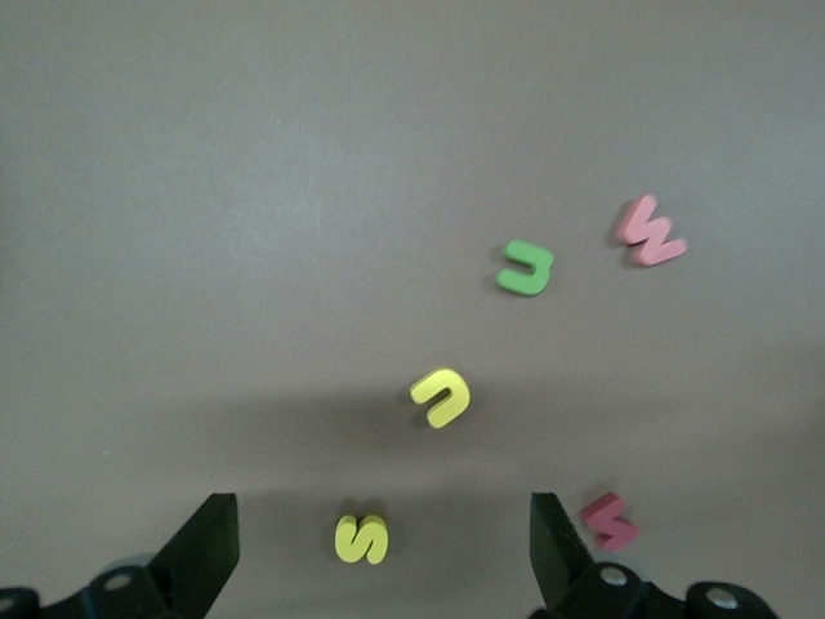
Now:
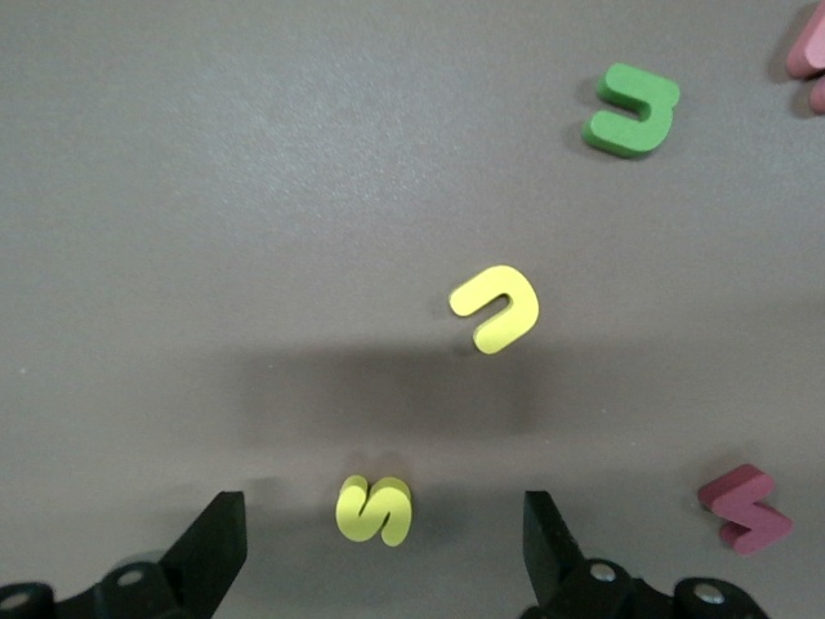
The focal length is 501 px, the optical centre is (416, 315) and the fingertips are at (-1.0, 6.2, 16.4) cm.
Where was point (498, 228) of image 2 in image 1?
[441, 341]
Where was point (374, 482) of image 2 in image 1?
[361, 519]
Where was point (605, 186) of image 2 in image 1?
[509, 314]
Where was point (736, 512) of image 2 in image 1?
[603, 525]
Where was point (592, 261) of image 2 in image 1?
[503, 364]
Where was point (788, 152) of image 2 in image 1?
[620, 291]
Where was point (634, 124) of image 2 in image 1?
[526, 278]
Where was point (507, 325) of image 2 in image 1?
[449, 409]
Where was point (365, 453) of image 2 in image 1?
[354, 499]
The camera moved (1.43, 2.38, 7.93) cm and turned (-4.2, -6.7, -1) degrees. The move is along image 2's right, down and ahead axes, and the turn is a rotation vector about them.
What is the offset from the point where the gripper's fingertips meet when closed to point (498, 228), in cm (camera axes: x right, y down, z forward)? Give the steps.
Match in image 1: (441, 341)
Lens distortion: small
With the camera's turn undone = (441, 341) rotated by (4.2, 6.7, 1) degrees = (500, 305)
Shift in y = 305 − 228 = 77 px
Pixels from centre = 305 − 315 = -10 px
Depth = (focal length × move down − pixels from centre × move ahead) ÷ shift = (501 × 2.38 − (-10) × 7.93) ÷ 77 = (1192.38 − (-79.3)) ÷ 77 = 1271.68 ÷ 77 = 16.5 cm
Right of the camera = (x − centre x) × depth ÷ focal length = (498 − 416) × 16.5 ÷ 501 = 2.7 cm
Down from the camera = (y − centre y) × depth ÷ focal length = (228 − 315) × 16.5 ÷ 501 = -2.9 cm
From the fingertips = (right, down, depth) − fingertips = (2.7, -2.9, 16.5) − (-1.0, 6.2, 16.4) = (3.7, -9.1, 0.1) cm
Between the fingers? no
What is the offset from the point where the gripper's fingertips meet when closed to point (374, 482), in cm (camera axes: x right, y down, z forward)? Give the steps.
Match in image 1: (361, 519)
Lens distortion: small
With the camera's turn undone = (361, 519) rotated by (4.2, 6.7, 1) degrees = (417, 476)
Shift in x = 417 − 374 = 43 px
Pixels from centre = 417 − 416 = 1 px
Depth = (focal length × move right − pixels from centre × move ahead) ÷ shift = (501 × 1.43 − 1 × 7.93) ÷ 43 = (716.43 − 7.93) ÷ 43 = 708.5 ÷ 43 = 16.5 cm
Right of the camera = (x − centre x) × depth ÷ focal length = (374 − 416) × 16.5 ÷ 501 = -1.4 cm
Down from the camera = (y − centre y) × depth ÷ focal length = (482 − 315) × 16.5 ÷ 501 = 5.5 cm
From the fingertips = (right, down, depth) − fingertips = (-1.4, 5.5, 16.5) − (-1.0, 6.2, 16.4) = (-0.4, -0.7, 0.1) cm
Between the fingers? yes
